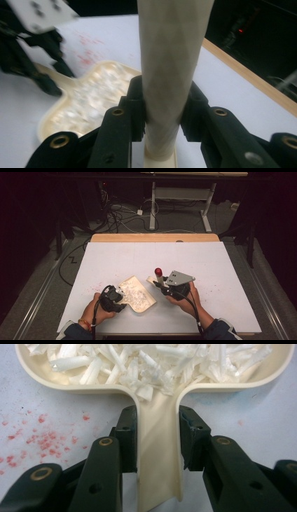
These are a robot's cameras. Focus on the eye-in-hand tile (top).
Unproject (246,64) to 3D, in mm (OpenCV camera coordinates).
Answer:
(1090, -213, 1684)

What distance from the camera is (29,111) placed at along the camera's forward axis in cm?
20.4

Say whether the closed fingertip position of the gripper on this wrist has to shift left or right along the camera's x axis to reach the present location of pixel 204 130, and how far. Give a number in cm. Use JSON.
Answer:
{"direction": "right", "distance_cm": 2.0}

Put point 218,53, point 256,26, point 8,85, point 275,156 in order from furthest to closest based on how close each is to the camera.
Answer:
point 256,26 → point 218,53 → point 8,85 → point 275,156

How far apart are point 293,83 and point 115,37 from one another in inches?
61.29

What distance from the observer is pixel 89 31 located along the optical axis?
37.3 cm

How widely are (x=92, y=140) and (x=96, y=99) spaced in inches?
7.17

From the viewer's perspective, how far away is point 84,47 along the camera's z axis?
12.84 inches

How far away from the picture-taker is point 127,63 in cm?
32.0

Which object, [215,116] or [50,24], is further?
[50,24]

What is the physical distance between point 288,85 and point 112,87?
1.611 meters

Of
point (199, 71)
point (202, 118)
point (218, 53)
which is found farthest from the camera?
point (218, 53)

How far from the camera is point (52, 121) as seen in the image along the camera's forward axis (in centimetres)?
20.1

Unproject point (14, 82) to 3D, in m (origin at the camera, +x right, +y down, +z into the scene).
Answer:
(-0.202, -0.001, 0.228)

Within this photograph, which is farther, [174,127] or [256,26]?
[256,26]

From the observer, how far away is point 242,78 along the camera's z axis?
0.374m

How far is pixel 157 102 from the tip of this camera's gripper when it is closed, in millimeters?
38

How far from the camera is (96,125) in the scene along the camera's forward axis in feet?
0.693

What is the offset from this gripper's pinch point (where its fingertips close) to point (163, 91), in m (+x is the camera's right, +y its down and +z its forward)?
(-0.002, -0.003, -0.044)

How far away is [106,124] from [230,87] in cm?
34.1

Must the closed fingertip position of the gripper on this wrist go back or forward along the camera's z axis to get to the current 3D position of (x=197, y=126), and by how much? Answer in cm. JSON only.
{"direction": "back", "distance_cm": 3.2}

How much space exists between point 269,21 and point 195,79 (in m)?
1.616

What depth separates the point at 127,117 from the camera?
6.8 centimetres

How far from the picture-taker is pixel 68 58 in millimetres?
291

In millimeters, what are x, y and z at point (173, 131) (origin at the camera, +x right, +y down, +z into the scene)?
(15, 29, 93)

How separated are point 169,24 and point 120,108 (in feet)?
0.150

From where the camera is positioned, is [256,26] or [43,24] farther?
[256,26]
